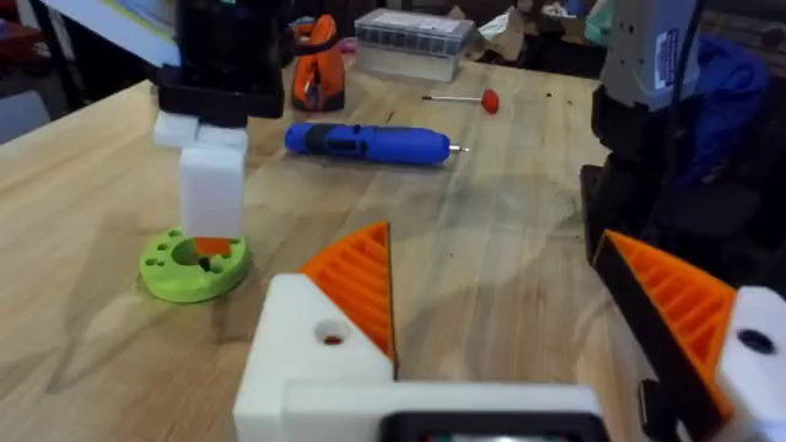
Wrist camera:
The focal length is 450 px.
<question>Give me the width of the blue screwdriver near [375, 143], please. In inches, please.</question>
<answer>1.6 in</answer>
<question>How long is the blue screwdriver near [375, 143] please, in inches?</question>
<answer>9.0 in</answer>
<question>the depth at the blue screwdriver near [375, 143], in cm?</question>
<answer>54.0 cm</answer>
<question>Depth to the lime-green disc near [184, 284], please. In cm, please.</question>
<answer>35.5 cm</answer>
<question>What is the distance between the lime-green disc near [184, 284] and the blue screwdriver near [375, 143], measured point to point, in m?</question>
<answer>0.277 m</answer>
